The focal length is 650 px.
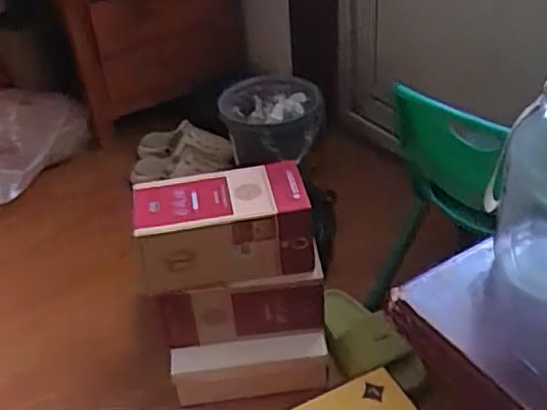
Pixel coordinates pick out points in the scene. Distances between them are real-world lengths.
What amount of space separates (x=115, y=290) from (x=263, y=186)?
59.6 centimetres

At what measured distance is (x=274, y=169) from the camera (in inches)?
42.34

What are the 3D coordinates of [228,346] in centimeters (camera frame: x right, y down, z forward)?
(-8.0, 25.0, 115.9)

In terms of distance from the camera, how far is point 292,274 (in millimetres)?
1073

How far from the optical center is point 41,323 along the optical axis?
4.791 feet

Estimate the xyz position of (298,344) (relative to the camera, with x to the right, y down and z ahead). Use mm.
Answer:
(42, 241, 1137)

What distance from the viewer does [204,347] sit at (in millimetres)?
1167

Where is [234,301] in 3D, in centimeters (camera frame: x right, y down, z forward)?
(-6.6, 16.1, 109.8)

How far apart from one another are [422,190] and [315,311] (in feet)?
0.919

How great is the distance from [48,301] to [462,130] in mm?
1000

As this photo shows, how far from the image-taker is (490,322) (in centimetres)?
66.1

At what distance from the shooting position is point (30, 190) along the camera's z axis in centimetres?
154.1

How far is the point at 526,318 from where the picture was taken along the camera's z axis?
0.651 metres

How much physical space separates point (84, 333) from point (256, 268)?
1.903 feet

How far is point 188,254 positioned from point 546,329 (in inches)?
21.39

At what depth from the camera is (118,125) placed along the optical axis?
5.803 ft

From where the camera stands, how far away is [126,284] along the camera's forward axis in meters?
1.461

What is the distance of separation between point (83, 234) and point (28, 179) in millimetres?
209
